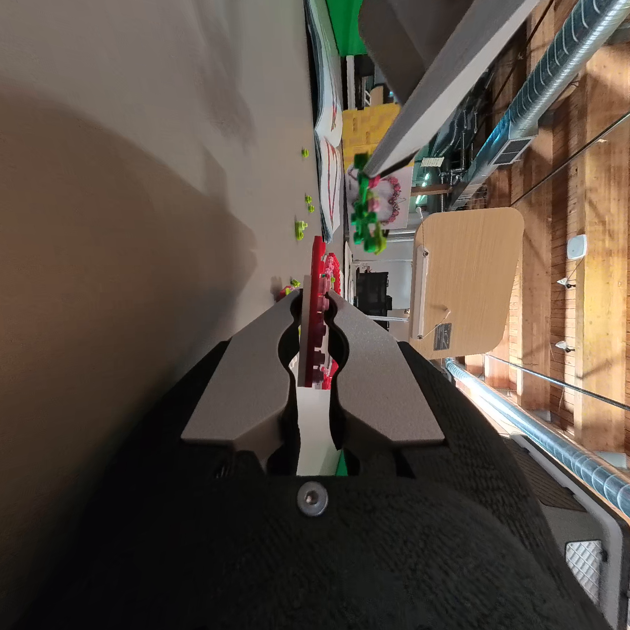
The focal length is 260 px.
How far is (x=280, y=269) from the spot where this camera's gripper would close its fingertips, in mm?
50

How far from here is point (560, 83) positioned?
2.766 meters

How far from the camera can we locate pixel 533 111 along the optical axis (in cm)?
317.1

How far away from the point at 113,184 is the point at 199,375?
0.188ft

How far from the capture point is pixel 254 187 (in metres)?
0.151

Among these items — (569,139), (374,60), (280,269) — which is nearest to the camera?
(374,60)

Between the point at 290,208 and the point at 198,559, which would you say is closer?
the point at 198,559

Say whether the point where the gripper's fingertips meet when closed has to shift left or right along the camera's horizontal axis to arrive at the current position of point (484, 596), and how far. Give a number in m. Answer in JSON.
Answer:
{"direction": "right", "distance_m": 0.026}

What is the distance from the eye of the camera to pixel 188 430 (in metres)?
0.067

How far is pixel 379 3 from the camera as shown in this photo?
0.116 meters

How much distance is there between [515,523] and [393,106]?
1.962ft

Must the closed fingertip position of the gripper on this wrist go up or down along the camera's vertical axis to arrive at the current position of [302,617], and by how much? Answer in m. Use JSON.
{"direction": "down", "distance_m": 0.057}

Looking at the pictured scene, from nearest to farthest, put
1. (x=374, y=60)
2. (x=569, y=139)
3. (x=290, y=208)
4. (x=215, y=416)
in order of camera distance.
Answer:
(x=215, y=416)
(x=374, y=60)
(x=290, y=208)
(x=569, y=139)

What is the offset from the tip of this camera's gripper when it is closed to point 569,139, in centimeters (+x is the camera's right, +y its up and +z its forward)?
(349.3, 239.2, 347.9)

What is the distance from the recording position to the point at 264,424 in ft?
0.222

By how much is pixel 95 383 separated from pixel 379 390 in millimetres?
74

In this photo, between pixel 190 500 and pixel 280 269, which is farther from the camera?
pixel 280 269

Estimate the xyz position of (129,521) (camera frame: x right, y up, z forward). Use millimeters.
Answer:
(-35, -39, 50)

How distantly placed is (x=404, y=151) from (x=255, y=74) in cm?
10.9

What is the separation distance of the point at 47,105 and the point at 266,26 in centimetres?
17.9

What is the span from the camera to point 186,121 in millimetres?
96

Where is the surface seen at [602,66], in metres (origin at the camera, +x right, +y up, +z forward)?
(3.065, 2.649, 2.820)

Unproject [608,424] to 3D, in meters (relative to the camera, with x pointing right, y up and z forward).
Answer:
(3.158, -1.180, 2.841)

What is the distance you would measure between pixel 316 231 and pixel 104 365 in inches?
10.62

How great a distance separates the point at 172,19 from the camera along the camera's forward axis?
89mm

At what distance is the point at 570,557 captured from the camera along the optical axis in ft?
1.236

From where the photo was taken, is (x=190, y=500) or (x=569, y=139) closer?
(x=190, y=500)
